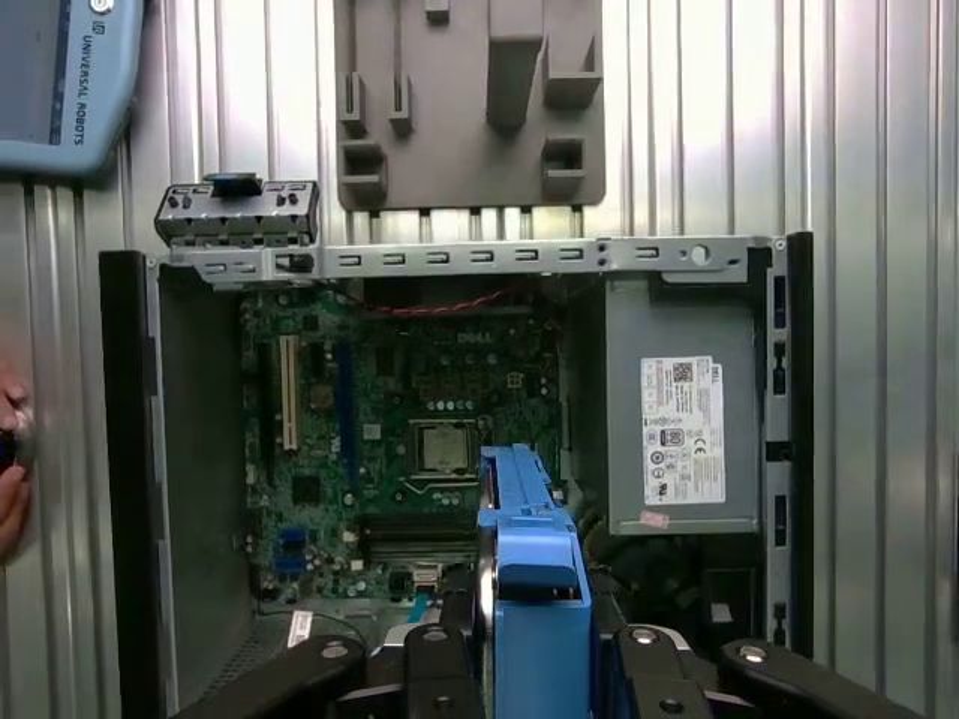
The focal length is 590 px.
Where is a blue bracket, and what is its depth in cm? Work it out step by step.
Pixel: (544, 602)
Edges: (497, 586), (586, 578)
Size in pixels = sqrt((586 - 497)^2 + (586 - 578)^2) = 89 px
Physical size: about 2.0 cm
Distance from the camera = focal length * physical size / size in pixels = 590 * 2.0 / 89 = 13.3 cm
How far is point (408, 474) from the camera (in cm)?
45.3
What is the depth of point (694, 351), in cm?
30.9
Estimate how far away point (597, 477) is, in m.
0.345
